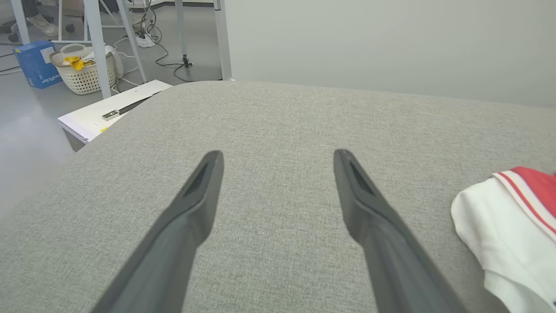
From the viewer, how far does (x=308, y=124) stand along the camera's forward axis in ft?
1.052

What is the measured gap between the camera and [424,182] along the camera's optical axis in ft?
0.810

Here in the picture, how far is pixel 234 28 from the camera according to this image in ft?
2.042

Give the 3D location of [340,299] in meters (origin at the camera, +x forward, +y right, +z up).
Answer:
(0.177, 0.039, -0.088)

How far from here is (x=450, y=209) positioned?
8.82 inches

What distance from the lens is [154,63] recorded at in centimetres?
140.3

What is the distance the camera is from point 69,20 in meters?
1.711

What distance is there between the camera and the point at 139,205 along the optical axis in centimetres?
23.2

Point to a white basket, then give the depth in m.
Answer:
(83, 74), 1.053 m

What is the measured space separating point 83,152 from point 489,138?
1.470ft

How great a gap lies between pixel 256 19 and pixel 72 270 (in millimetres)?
570

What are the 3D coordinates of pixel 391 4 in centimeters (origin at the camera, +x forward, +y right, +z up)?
(51.2, 21.7, 28.9)

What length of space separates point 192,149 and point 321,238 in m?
0.162

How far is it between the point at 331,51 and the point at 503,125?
36.8cm

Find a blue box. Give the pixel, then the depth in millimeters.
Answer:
(36, 63), 1108 millimeters

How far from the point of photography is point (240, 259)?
196 mm

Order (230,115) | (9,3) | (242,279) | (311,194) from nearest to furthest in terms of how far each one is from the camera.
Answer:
(242,279) < (311,194) < (230,115) < (9,3)

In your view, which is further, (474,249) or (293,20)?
(293,20)
